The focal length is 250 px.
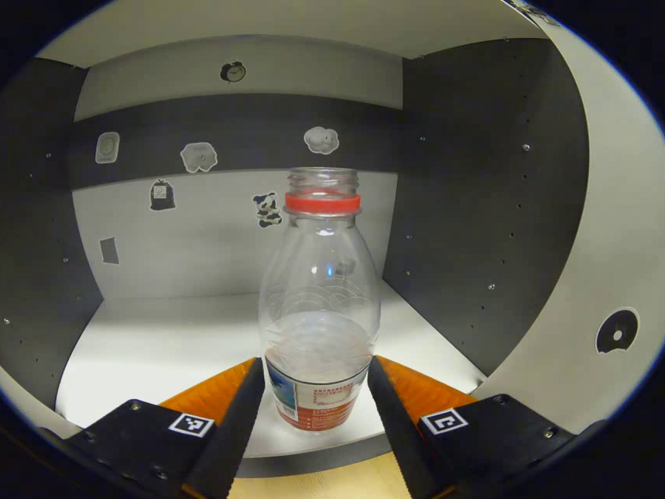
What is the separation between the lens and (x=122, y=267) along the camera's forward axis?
26.7 centimetres

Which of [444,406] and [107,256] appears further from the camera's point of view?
[107,256]

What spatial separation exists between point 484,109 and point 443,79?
8.8 cm

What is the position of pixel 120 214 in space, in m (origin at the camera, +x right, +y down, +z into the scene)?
(-0.283, -0.054, 0.239)

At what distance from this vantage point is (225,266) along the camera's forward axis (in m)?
0.326

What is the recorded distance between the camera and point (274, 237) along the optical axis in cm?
33.2

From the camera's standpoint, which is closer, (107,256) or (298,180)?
(298,180)

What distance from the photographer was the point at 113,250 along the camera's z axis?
0.252 m

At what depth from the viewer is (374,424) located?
0.173 m

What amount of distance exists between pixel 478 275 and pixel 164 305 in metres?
0.420

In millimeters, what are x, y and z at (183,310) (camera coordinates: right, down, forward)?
(-212, 101, 301)

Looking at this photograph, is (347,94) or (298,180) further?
(347,94)

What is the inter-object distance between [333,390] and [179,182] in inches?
11.88

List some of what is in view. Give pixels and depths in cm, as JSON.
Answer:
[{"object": "cabinet", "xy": [504, 218], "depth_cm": 19.9}, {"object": "bottle", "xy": [319, 304], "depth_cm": 9.7}]

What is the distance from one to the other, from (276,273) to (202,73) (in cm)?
31.6

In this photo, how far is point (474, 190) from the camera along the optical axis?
23.1 centimetres

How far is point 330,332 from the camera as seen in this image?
0.099 meters

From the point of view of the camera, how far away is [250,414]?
9.0 centimetres
